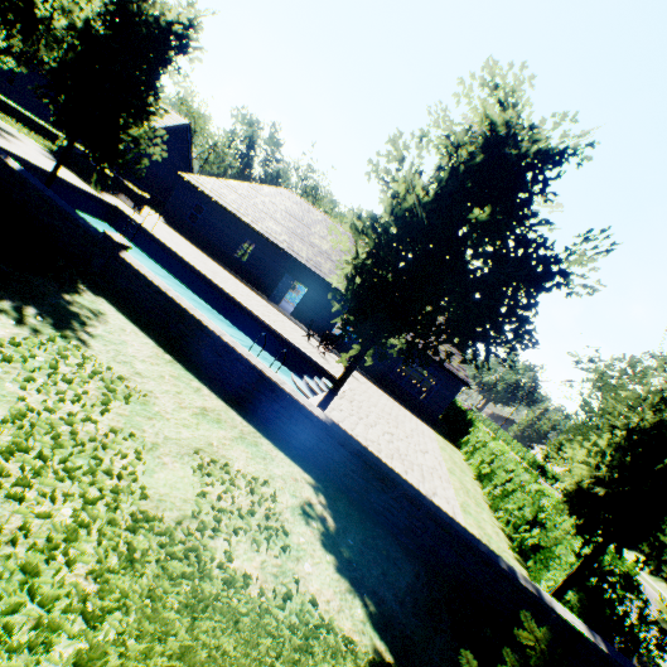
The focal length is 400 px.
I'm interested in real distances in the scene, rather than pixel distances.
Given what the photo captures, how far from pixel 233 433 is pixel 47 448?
3.02 m

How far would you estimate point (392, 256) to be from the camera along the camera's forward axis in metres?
7.61

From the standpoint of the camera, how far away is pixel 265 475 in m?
5.70

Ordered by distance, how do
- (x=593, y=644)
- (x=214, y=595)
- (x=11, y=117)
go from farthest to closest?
(x=11, y=117)
(x=593, y=644)
(x=214, y=595)

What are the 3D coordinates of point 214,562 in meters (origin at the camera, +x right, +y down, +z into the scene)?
(-1.11, 2.15, 3.60)

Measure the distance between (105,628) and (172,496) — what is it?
162cm

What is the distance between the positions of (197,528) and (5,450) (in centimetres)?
180

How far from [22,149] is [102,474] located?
62.7 ft

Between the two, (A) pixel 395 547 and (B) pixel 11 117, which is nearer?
(A) pixel 395 547

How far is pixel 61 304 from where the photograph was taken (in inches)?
244

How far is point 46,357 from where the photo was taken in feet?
15.3

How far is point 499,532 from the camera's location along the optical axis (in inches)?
479

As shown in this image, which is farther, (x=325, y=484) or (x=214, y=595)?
(x=325, y=484)

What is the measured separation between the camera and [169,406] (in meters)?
5.62

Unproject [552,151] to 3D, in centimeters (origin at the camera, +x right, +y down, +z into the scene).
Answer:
(381, -316, 753)

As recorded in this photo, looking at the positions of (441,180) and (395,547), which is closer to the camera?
(395,547)

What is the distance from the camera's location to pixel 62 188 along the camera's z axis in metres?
16.9

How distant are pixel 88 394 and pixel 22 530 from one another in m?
2.15

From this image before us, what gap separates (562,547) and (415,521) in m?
4.75

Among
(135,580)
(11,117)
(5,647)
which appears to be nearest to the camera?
(5,647)

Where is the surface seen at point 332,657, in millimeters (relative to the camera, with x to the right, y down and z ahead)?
(-16, 2894, 3466)

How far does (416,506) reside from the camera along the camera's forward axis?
6.88 meters

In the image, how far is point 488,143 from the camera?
7377 millimetres
